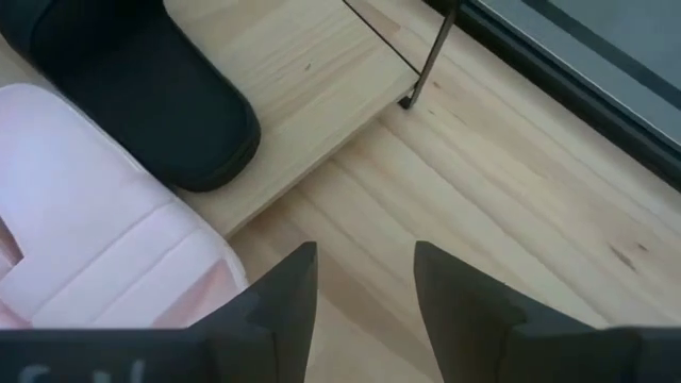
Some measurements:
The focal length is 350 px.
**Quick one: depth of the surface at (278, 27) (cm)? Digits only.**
29.0

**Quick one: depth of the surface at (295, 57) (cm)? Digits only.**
28.3

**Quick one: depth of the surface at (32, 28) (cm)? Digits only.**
20.7

